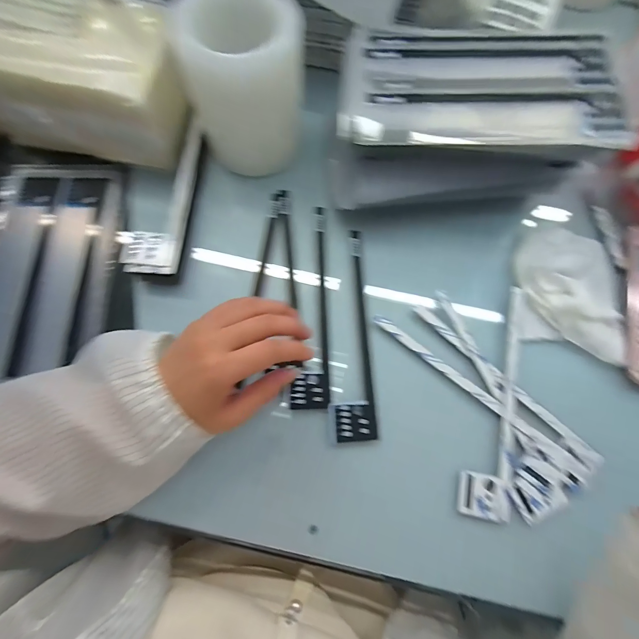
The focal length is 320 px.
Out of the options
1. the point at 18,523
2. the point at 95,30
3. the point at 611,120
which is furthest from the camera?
the point at 95,30

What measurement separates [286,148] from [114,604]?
42.8 centimetres

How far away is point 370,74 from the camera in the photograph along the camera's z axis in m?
0.285

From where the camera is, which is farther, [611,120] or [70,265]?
[70,265]

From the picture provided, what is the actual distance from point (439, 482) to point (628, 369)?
22.6cm

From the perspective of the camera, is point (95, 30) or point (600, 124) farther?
point (95, 30)

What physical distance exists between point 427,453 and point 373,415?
6.4 centimetres

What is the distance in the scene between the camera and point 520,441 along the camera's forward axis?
30.8 centimetres

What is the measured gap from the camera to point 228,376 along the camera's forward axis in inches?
8.92

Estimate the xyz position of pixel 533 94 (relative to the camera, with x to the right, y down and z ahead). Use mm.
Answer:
(190, -200, 287)

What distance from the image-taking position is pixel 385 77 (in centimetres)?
28.6

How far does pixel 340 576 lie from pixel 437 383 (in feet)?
0.744

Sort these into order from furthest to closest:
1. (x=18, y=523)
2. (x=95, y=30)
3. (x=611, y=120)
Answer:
(x=95, y=30) → (x=611, y=120) → (x=18, y=523)

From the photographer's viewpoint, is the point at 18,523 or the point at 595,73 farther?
the point at 595,73

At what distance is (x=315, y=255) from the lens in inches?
14.10

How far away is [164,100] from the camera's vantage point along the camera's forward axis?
312 mm

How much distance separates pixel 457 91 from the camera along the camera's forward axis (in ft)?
0.947

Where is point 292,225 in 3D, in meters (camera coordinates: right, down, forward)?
(-0.030, -0.106, 0.365)

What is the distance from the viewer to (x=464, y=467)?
30.2cm

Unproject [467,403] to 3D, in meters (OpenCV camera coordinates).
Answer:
(0.146, 0.083, 0.318)

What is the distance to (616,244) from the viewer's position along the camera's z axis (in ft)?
1.196

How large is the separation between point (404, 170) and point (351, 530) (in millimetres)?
344

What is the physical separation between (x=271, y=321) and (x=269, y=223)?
164mm
